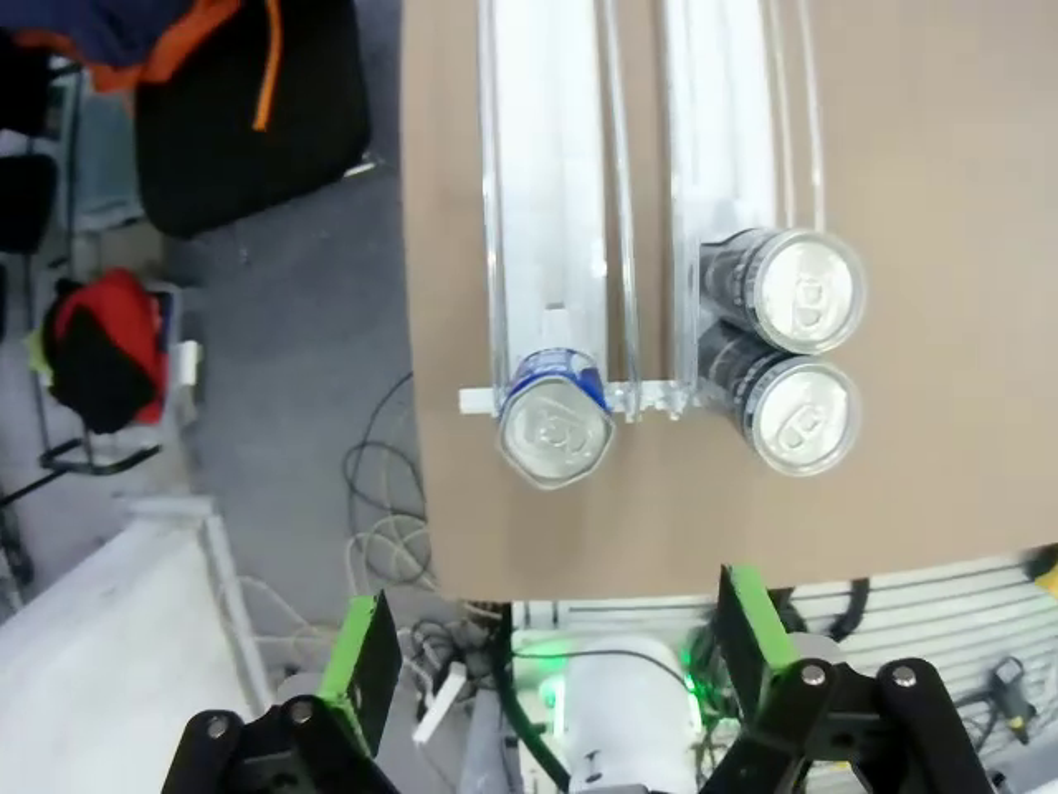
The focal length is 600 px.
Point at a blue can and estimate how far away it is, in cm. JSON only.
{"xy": [556, 434], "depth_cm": 27.3}
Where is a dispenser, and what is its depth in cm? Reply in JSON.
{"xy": [544, 200], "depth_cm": 37.5}
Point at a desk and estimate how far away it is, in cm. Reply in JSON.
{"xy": [928, 133], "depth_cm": 34.5}
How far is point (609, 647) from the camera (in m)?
0.605
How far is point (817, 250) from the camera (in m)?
0.240
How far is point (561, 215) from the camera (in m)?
0.377
